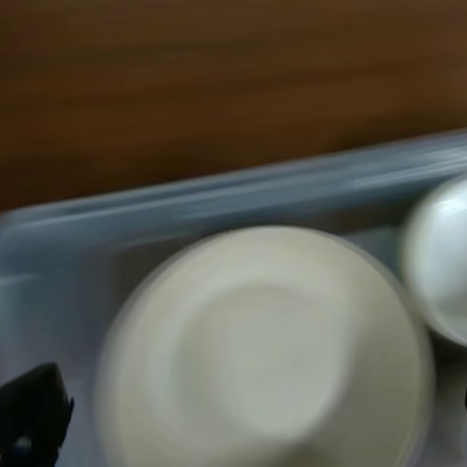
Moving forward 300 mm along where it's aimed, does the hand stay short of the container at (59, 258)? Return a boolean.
False

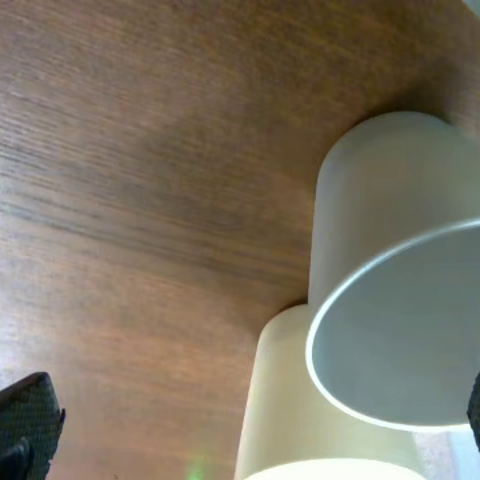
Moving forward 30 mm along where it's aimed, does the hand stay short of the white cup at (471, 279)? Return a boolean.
True

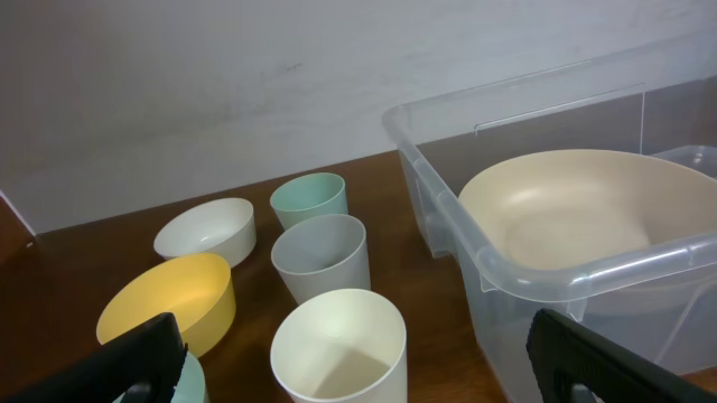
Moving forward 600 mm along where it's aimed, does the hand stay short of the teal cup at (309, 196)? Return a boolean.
False

